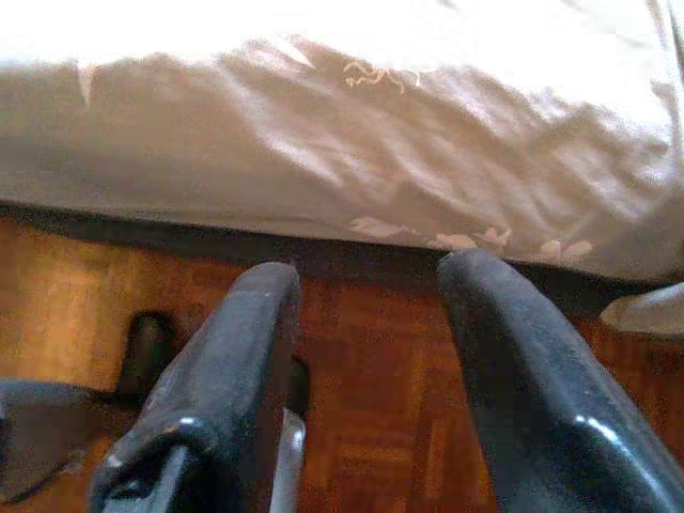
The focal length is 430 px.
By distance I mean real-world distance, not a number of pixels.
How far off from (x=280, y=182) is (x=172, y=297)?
451 millimetres

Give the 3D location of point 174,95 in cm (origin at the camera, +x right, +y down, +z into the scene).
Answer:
(-9.5, -9.1, 24.5)

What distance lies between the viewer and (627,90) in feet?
0.75

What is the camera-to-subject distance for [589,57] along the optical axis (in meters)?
0.23

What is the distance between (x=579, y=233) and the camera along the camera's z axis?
281 millimetres

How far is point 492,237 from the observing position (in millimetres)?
289

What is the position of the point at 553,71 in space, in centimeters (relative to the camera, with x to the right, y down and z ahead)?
(11.9, -10.2, 23.6)

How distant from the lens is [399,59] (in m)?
0.24

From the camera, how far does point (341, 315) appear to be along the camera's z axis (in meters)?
0.68

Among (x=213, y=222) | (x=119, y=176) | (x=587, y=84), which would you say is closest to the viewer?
(x=587, y=84)

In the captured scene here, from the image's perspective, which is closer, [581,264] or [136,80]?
[136,80]

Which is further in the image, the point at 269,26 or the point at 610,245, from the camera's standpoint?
the point at 610,245

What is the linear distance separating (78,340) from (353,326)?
41.9 centimetres

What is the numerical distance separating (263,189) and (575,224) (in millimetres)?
204

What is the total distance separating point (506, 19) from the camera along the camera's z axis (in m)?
0.25

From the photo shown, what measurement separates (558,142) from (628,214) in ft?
0.22

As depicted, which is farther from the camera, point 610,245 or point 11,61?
point 610,245

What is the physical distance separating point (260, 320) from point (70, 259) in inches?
28.16

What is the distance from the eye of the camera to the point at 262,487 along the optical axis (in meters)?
0.06

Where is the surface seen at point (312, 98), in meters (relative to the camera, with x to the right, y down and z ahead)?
(-0.016, -0.088, 0.244)

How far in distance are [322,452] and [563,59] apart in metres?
0.62

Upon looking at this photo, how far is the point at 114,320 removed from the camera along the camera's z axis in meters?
0.65

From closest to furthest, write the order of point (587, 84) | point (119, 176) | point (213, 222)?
point (587, 84) → point (119, 176) → point (213, 222)
